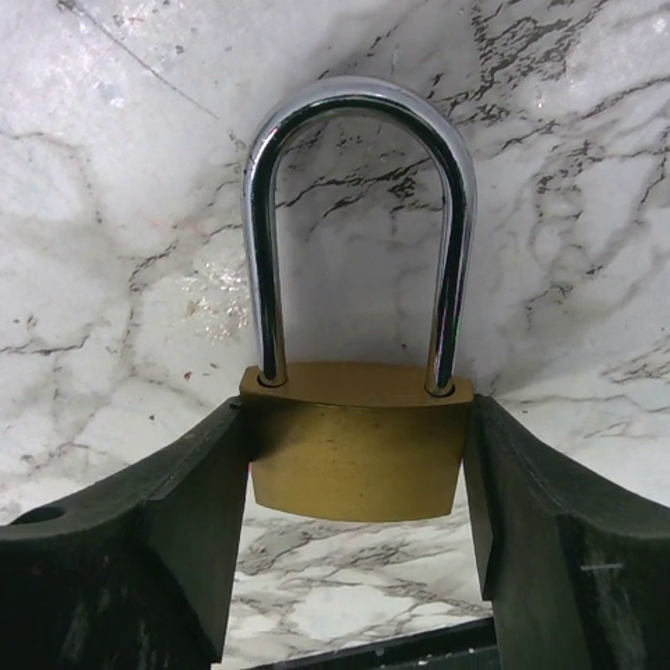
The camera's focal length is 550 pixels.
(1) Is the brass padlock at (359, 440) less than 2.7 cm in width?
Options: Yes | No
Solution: No
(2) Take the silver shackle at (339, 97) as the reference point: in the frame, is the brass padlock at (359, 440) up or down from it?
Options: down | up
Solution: down
